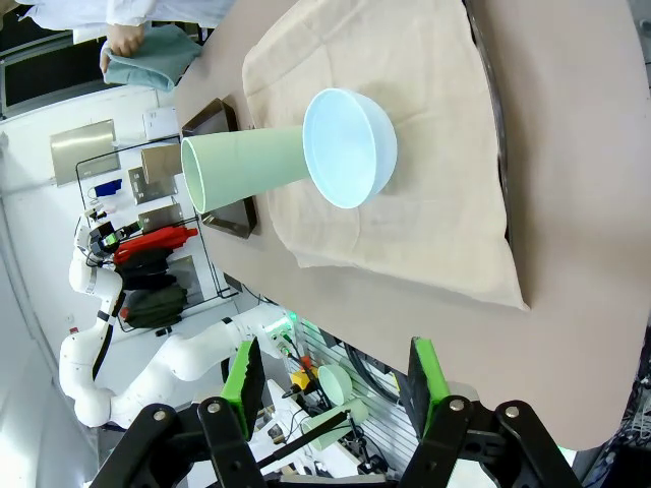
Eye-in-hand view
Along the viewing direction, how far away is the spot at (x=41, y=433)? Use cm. Somewhere near 266.1 cm.
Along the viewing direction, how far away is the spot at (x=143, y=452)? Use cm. Somewhere near 8.0 cm.
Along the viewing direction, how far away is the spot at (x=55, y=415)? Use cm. Somewhere near 312.8 cm.
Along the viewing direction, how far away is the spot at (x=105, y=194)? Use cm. Somewhere near 359.5 cm.
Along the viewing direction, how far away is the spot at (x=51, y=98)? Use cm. Somewhere near 304.5 cm.
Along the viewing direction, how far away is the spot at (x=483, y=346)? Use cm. Somewhere near 33.4 cm.
